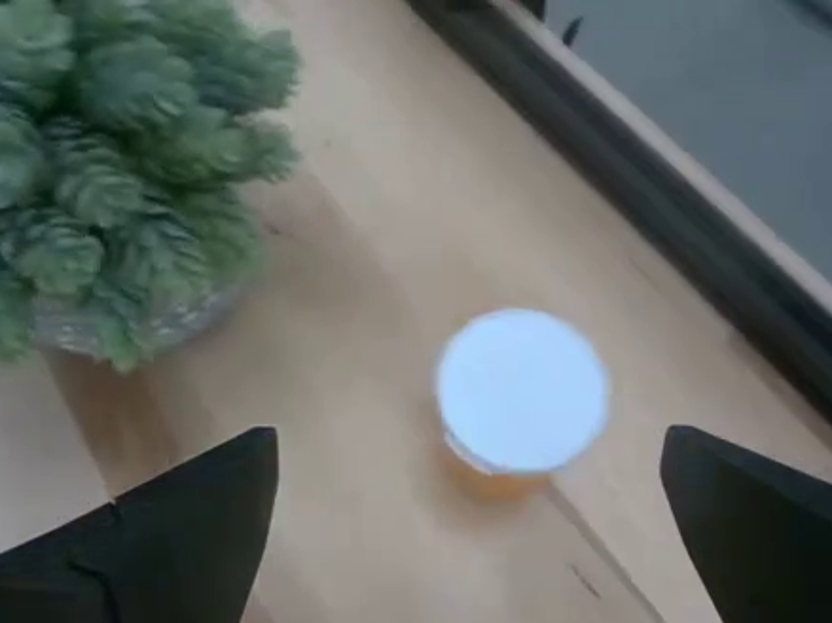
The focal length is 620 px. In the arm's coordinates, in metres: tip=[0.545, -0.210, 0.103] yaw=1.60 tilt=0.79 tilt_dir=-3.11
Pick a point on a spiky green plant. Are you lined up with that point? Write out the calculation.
Spiky green plant: pixel (38, 133)
Going straight down, the gripper lands at: (445, 536)
Offset right in the picture ≈ -0.096 m
Offset up in the picture ≈ 0.073 m
Picture right, in the arm's axes = (cos(yaw), sin(yaw)) = (cos(1.60), sin(1.60)) = (-0.029, 1.000)
Picture up, in the arm's axes = (-sin(yaw), cos(yaw)) = (-1.000, -0.029)
Move = offset right × picture right + offset up × picture up = -0.096 × (-0.029, 1.000) + 0.073 × (-1.000, -0.029) = (-0.070, -0.098) m
New position = tip + move = (0.545, -0.210) + (-0.070, -0.098) = (0.475, -0.308) m
Length of the move = √((-0.070)² + (-0.098)²) = 0.120 m
Lined up (within 0.02 m)? 0.120 ≥ 0.02, so no
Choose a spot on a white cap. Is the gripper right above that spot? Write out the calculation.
White cap: pixel (522, 385)
Going straight down, the gripper lands at: (445, 536)
Offset right in the picture ≈ 0.017 m
Offset up in the picture ≈ 0.029 m
Picture right, in the arm's axes = (cos(yaw), sin(yaw)) = (cos(1.60), sin(1.60)) = (-0.029, 1.000)
Picture up, in the arm's axes = (-sin(yaw), cos(yaw)) = (-1.000, -0.029)
Move = offset right × picture right + offset up × picture up = 0.017 × (-0.029, 1.000) + 0.029 × (-1.000, -0.029) = (-0.029, 0.016) m
New position = tip + move = (0.545, -0.210) + (-0.029, 0.016) = (0.516, -0.194) m
Length of the move = √((-0.029)² + 0.016²) = 0.033 m
Lined up (within 0.02 m)? 0.033 ≥ 0.02, so no
